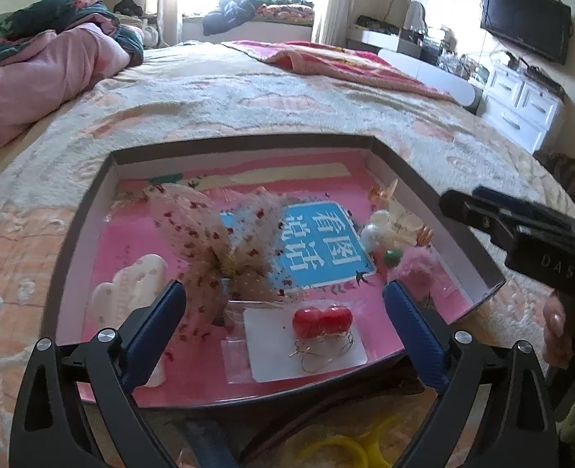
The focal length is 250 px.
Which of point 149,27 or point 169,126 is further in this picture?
point 149,27

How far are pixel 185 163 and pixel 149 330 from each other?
198 millimetres

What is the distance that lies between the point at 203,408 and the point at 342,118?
0.444 meters

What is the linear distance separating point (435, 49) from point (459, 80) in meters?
0.636

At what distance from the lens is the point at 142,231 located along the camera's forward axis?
7.18 inches

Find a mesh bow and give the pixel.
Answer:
(218,249)

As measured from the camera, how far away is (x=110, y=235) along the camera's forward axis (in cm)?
17.3

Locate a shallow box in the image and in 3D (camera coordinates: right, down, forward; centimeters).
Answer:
(441, 208), at (9.7, -1.4, 13.8)

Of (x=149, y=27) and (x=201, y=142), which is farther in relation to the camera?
(x=149, y=27)

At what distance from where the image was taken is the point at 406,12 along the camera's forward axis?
1.781 metres

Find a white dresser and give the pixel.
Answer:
[524,109]

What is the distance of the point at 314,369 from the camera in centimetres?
11.2

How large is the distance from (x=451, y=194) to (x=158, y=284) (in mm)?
177

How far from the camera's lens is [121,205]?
19.9 centimetres

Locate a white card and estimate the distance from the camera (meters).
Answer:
(268,355), 0.112 meters

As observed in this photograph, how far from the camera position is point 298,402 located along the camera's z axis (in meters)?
0.092

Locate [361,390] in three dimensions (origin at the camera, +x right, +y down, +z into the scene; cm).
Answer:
(3.4, 7.2, 9.7)

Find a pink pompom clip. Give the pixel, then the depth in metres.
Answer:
[414, 268], 0.146 metres

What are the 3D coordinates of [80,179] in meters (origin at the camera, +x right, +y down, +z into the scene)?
(-0.250, -0.060, 0.227)

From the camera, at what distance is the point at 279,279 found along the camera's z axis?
0.486 feet

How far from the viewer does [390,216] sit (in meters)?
0.184

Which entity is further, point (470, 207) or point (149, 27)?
point (149, 27)
